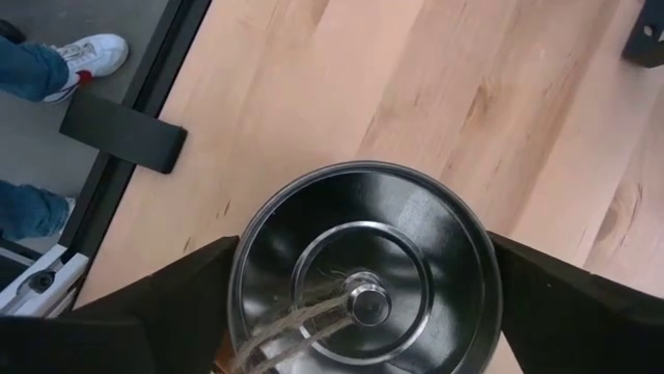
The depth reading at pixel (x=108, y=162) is 6.8 inches.
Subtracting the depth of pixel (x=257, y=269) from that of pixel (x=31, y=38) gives 35.1 inches.
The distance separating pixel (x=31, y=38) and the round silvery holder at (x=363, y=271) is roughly 52.8 inches.
